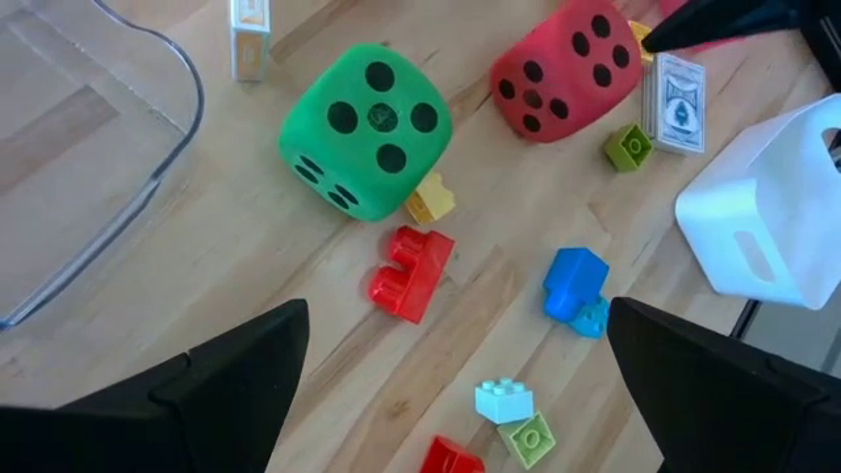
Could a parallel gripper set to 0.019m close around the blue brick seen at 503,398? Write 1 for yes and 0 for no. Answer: 0
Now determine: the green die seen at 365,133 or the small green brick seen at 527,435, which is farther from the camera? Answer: The small green brick, I'd say.
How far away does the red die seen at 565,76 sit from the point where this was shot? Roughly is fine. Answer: Approximately 29cm.
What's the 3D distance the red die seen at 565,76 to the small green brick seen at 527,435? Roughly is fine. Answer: Around 27cm, point to point.
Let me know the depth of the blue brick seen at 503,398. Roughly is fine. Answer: Somewhere near 31cm.
